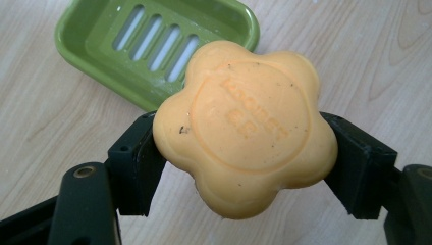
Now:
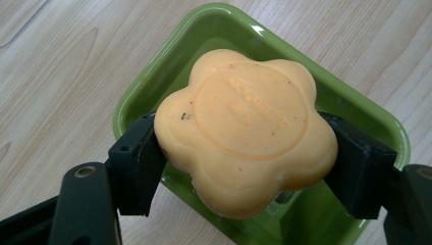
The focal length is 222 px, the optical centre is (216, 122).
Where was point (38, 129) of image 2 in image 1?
[13, 68]
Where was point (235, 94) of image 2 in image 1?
moved
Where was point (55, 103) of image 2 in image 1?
[23, 47]
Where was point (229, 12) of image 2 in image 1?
out of view
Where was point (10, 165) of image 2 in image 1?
out of view
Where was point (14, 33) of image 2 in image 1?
out of view
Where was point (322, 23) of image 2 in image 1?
out of view
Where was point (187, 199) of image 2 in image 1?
[107, 78]
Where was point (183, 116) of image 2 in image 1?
moved
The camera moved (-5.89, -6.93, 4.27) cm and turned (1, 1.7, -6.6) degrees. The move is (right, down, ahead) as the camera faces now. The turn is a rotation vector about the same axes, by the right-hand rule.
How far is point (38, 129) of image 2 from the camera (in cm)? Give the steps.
Same point in image 1: (13, 68)
Lens distortion: small
Corrected for the turn = (13, 68) rotated by (-1, -1.7, 6.6) degrees = (9, 47)
Parallax in y = 47 - 129 = -82 px
Pixels from centre = 47 - 122 = -75 px
Depth = (focal length * move down - pixels from centre * move ahead) / parallax = (222 * (-6.93) - (-75) * 4.27) / (-82) = (-1538.46 - (-320.25)) / (-82) = -1218.21 / (-82) = 14.9 cm
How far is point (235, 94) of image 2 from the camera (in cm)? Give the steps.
Same point in image 1: it moved, so can't triangulate
Depth by eye ~ 6.5 cm
